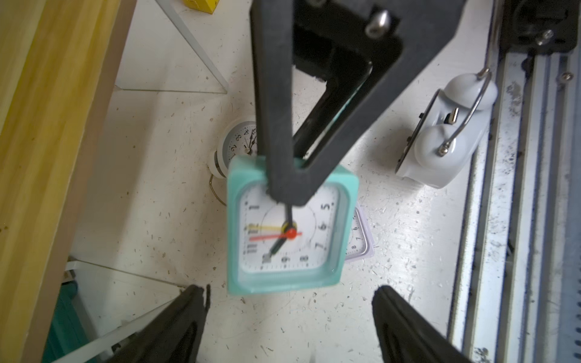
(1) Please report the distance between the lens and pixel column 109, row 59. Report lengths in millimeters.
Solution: 149
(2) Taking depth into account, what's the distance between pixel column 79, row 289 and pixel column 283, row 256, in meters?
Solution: 0.388
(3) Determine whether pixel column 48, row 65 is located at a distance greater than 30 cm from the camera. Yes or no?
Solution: No.
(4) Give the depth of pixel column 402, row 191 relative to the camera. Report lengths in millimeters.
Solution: 246
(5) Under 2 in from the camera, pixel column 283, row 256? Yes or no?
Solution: No.
